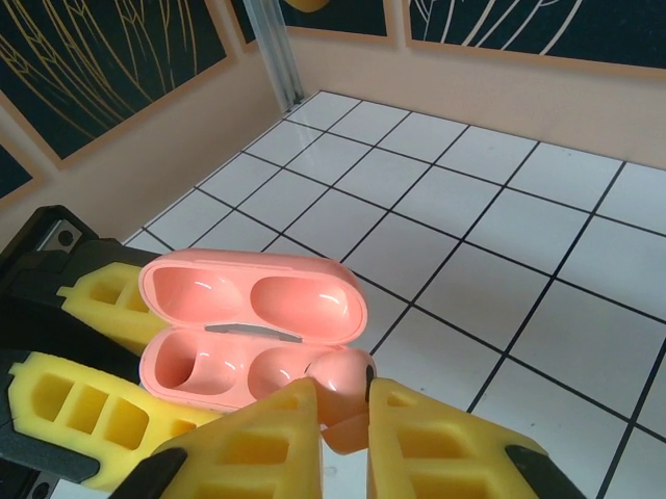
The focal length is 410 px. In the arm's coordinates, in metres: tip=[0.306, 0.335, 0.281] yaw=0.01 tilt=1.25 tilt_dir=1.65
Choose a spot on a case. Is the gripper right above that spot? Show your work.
Case: pixel (304, 304)
Where the gripper would land: (341, 405)
Error right in the picture ≈ -0.008 m
Error up in the picture ≈ 0.023 m
Picture right, in the arm's axes = (cos(yaw), sin(yaw)) = (cos(0.01), sin(0.01)) = (1.000, 0.010)
Picture up, in the arm's axes = (-sin(yaw), cos(yaw)) = (-0.010, 1.000)
Move = error right × picture right + error up × picture up = -0.008 × (1.000, 0.010) + 0.023 × (-0.010, 1.000) = (-0.008, 0.023) m
New position = tip + move = (0.306, 0.335) + (-0.008, 0.023) = (0.298, 0.358) m
Distance to move = √((-0.008)² + 0.023²) = 0.024 m
Lined up (within 0.02 m)? 0.024 ≥ 0.02, so no
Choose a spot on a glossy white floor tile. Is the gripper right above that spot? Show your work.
Glossy white floor tile: pixel (590, 338)
Where the gripper would land: (341, 405)
Error right in the picture ≈ 0.171 m
Error up in the picture ≈ 0.155 m
Picture right, in the arm's axes = (cos(yaw), sin(yaw)) = (cos(0.01), sin(0.01)) = (1.000, 0.010)
Picture up, in the arm's axes = (-sin(yaw), cos(yaw)) = (-0.010, 1.000)
Move = error right × picture right + error up × picture up = 0.171 × (1.000, 0.010) + 0.155 × (-0.010, 1.000) = (0.169, 0.157) m
New position = tip + move = (0.306, 0.335) + (0.169, 0.157) = (0.475, 0.492) m
Distance to move = √(0.169² + 0.157²) = 0.231 m
Lined up (within 0.02 m)? 0.231 ≥ 0.02, so no
